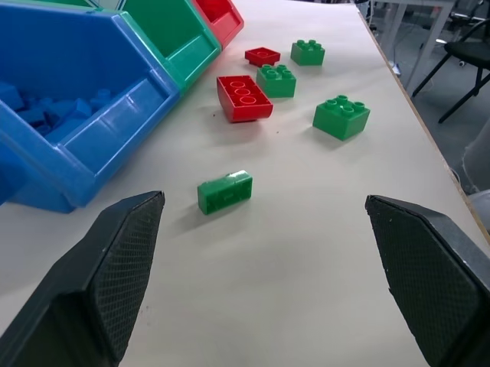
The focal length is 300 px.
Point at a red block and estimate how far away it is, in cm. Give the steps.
Pixel: (261, 56)
Endpoints: (245, 57), (279, 57)
Span in the image = 279 - 245 = 34 px
Actual span: about 4.1 cm
Depth = focal length * actual span / span in the image = 300 * 4.1 / 34 = 36.2 cm
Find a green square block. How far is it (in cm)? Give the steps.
Pixel: (228, 190)
Endpoints: (198, 201), (252, 180)
Span in the image = sqrt((252 - 198)^2 + (201 - 180)^2) = 58 px
Actual span: about 3.3 cm
Depth = focal length * actual span / span in the image = 300 * 3.3 / 58 = 17.1 cm
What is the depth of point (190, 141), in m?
0.23
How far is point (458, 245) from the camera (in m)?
0.07
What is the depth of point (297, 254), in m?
0.15
